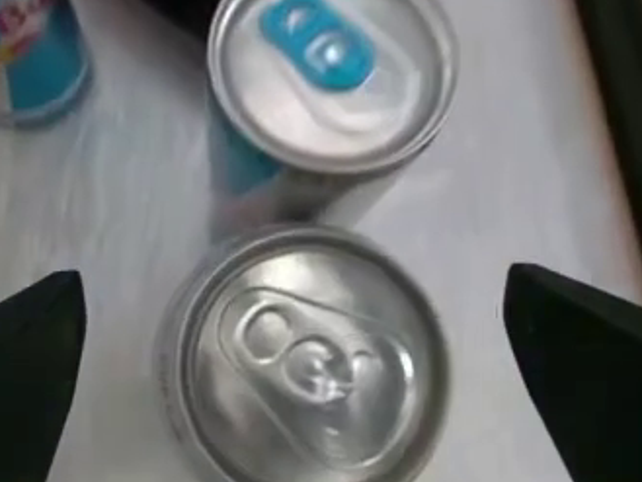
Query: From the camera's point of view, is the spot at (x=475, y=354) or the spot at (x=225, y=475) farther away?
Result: spot at (x=475, y=354)
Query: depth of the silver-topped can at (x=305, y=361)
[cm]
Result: 13.3
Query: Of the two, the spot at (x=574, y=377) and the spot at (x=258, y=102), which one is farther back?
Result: spot at (x=258, y=102)
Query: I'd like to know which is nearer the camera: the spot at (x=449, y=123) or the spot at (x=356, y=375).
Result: spot at (x=356, y=375)
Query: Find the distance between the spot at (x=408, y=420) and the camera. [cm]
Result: 13.4
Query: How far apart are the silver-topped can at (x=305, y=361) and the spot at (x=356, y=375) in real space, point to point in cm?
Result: 1.1
